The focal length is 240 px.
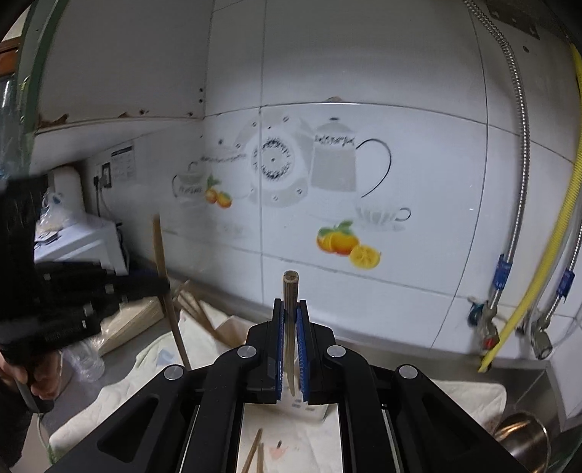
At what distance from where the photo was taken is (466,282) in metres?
0.27

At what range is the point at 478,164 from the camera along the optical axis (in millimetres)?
220

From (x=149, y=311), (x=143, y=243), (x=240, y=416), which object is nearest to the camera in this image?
(x=240, y=416)

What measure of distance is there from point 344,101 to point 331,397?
0.32 metres

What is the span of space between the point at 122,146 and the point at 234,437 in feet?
2.42

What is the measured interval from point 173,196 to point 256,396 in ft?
1.63

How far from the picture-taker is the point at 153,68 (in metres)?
0.24

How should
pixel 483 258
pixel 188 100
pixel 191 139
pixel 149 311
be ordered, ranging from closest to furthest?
1. pixel 483 258
2. pixel 188 100
3. pixel 191 139
4. pixel 149 311

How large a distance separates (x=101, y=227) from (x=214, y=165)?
0.38 metres

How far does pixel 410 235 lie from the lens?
29.2 cm

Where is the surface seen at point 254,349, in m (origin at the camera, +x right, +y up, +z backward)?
(-0.013, -0.040, -0.075)

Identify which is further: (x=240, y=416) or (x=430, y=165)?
(x=430, y=165)

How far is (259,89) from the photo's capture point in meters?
0.32

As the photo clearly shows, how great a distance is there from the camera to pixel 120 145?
51.7 cm

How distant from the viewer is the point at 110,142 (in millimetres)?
451

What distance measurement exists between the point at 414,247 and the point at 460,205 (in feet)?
0.30

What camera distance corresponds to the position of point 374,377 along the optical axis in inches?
2.58

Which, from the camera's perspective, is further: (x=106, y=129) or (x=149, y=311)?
(x=149, y=311)

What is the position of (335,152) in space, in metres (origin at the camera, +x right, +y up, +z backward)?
(0.061, 0.115, -0.303)

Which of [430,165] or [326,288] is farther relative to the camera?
[326,288]

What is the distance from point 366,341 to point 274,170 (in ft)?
1.04

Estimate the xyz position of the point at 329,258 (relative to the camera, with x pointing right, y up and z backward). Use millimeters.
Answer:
(59, -33, -357)

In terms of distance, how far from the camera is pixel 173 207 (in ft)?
1.57
